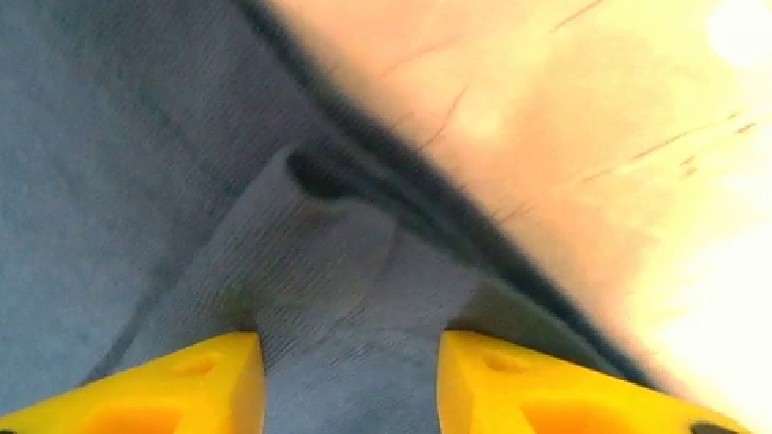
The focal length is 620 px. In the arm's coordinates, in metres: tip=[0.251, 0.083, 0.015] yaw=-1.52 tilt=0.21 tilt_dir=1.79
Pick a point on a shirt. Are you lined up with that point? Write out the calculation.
Shirt: at (14, 128)
Spot straight below the gripper: (353, 341)
Offset right in the image ≈ -0.054 m
Offset up in the image ≈ 0.031 m
Image right, in the arm's axes = (cos(yaw), sin(yaw)) = (cos(-1.52), sin(-1.52)) = (0.051, -0.999)
Image up, in the arm's axes = (-sin(yaw), cos(yaw)) = (0.999, 0.051)
Move = offset right × image right + offset up × image up = -0.054 × (0.051, -0.999) + 0.031 × (0.999, 0.051) = (0.028, 0.056) m
Target = tip + move = (0.251, 0.083) + (0.028, 0.056) = (0.279, 0.139) m
Length of the move = √(0.028² + 0.056²) = 0.063 m
Lined up (within 0.02 m)? 0.063 ≥ 0.02, so no
